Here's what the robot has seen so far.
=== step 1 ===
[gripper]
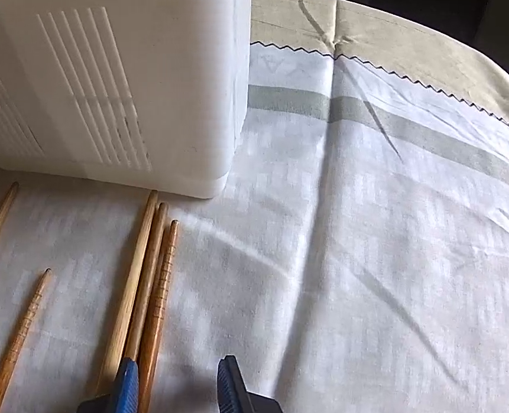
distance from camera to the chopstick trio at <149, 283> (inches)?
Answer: 5.4 inches
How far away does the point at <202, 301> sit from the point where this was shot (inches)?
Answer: 5.4 inches
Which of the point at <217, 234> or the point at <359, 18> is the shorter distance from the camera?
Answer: the point at <217, 234>
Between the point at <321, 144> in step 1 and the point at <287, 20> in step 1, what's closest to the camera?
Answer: the point at <321, 144> in step 1
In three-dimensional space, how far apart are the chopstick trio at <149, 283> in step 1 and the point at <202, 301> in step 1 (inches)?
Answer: 0.9 inches
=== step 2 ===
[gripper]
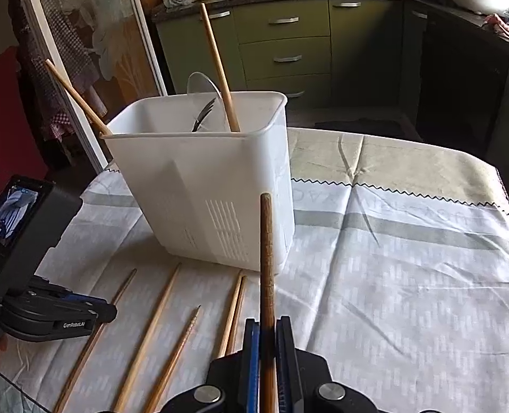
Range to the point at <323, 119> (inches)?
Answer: 74.0 inches
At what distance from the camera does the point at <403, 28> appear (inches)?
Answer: 56.3 inches
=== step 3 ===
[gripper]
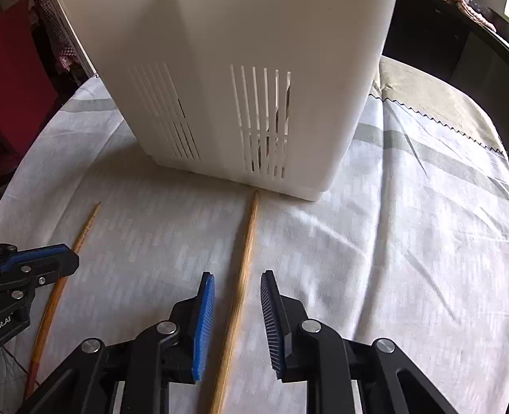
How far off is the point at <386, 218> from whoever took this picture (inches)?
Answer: 6.2 inches
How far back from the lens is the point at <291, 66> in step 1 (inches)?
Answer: 9.0 inches
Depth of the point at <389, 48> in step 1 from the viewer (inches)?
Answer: 10.3 inches
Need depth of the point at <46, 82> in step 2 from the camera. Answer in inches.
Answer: 38.7 inches
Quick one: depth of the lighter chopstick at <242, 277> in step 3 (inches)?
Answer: 5.6 inches
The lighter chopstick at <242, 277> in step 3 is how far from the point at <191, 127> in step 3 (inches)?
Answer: 3.6 inches
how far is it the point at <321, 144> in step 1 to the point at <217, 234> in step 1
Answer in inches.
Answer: 3.1 inches
